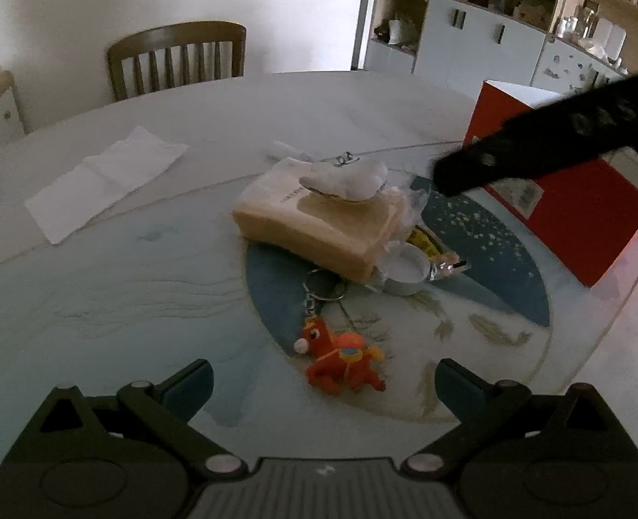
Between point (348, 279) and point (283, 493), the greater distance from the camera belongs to point (348, 279).
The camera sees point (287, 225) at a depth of 22.1 cm.
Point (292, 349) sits 19.4 cm from the camera.
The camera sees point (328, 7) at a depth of 107.1 cm.
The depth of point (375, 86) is 53.3 cm.
